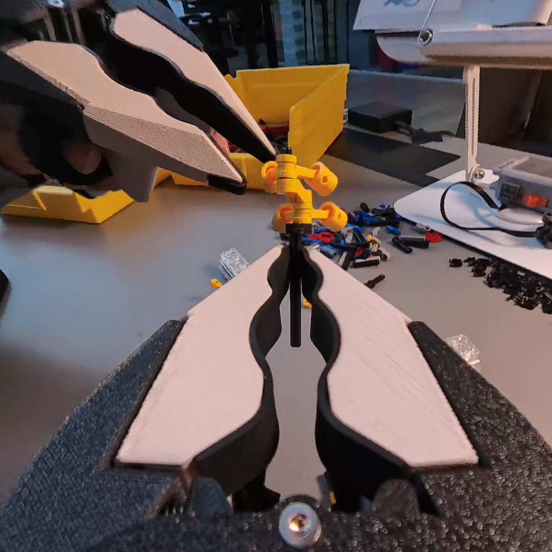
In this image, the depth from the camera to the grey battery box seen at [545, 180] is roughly 330mm.
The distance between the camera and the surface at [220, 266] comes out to 355mm.
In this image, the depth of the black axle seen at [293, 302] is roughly 140mm.
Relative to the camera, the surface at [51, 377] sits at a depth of 278mm.
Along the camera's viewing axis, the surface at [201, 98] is 172mm out.
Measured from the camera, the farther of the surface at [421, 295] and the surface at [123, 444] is the surface at [421, 295].
